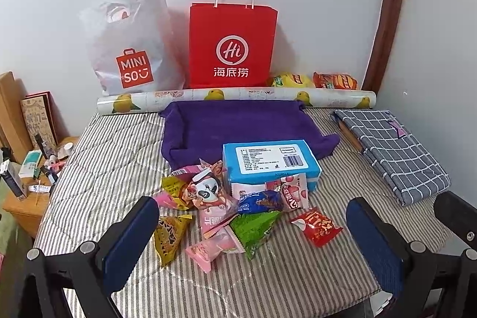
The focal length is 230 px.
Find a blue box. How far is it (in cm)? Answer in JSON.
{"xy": [249, 163], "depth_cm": 36.2}
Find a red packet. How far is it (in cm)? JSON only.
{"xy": [319, 228], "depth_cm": 31.0}
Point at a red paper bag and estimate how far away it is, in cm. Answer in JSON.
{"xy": [230, 38], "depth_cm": 54.9}
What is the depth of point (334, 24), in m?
0.695
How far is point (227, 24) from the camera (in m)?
0.525
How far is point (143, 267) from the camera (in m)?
0.246
